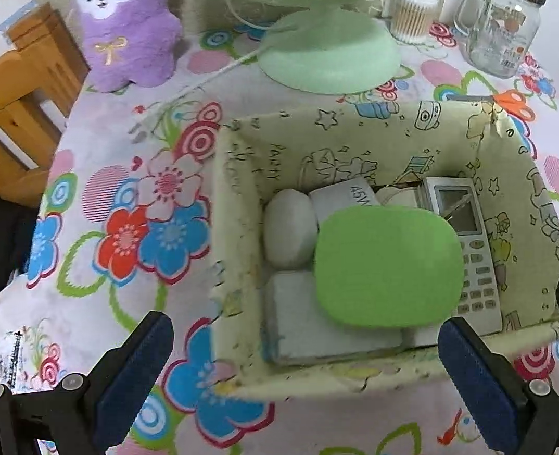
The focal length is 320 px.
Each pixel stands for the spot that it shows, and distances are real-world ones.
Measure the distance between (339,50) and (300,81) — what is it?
6.0cm

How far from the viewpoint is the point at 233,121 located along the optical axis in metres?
0.18

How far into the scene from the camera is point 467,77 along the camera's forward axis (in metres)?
0.32

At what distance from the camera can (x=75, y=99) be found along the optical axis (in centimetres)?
39.8

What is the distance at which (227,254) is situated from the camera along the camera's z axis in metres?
0.15

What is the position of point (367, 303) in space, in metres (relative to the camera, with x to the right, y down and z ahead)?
(0.049, 0.043, 0.171)

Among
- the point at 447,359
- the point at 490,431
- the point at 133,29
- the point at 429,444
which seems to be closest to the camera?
the point at 490,431

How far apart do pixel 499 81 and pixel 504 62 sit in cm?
3.1

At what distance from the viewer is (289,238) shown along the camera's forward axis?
214mm

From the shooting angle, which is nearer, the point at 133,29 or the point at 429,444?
the point at 429,444

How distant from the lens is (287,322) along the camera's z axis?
184 mm

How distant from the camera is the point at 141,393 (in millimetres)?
83

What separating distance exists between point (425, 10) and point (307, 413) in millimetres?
441

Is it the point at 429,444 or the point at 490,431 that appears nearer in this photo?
the point at 490,431

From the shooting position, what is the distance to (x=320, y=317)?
18.4 cm

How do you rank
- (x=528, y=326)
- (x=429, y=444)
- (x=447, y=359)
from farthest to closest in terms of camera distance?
(x=429, y=444) → (x=528, y=326) → (x=447, y=359)

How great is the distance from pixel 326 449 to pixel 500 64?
453 millimetres

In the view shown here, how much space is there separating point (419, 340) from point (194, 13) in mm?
462

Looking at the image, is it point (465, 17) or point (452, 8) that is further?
point (452, 8)

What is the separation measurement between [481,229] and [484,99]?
0.675 ft

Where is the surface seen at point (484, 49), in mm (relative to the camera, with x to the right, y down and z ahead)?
(253, -224, 293)

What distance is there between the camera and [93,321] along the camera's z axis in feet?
0.78

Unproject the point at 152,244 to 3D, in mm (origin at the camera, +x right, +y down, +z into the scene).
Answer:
(-110, 15, 262)
